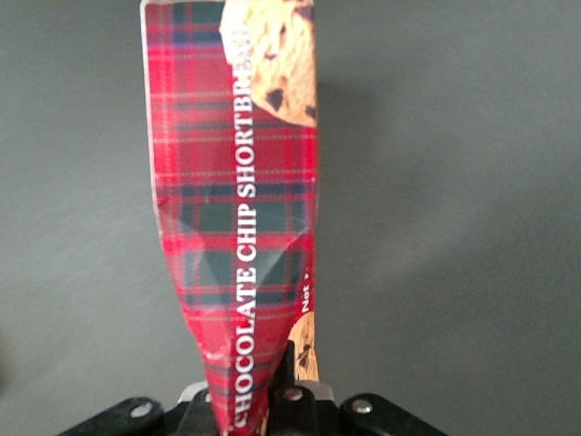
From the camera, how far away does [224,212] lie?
3.48 inches

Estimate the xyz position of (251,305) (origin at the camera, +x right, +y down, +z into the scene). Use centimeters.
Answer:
(-0.8, 1.9, 8.9)

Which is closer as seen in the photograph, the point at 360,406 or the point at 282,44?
the point at 282,44

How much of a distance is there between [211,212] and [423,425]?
7.2 cm

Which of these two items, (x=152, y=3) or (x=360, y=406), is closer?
(x=152, y=3)

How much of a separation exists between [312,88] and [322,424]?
84 millimetres

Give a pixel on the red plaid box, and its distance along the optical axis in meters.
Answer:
(239, 207), 0.088 meters

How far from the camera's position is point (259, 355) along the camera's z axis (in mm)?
91

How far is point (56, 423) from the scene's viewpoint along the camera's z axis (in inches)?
8.27

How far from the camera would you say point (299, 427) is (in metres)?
0.094

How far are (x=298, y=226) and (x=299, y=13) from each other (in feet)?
0.139

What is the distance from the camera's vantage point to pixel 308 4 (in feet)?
0.270

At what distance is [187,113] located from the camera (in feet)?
0.284

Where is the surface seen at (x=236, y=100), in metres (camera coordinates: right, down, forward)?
(-0.011, -0.024, 0.086)

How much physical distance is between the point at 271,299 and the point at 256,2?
0.060 m

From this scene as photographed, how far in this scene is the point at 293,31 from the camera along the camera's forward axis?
8.3 centimetres

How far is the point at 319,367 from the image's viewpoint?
20.2 centimetres

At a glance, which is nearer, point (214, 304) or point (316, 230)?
point (214, 304)
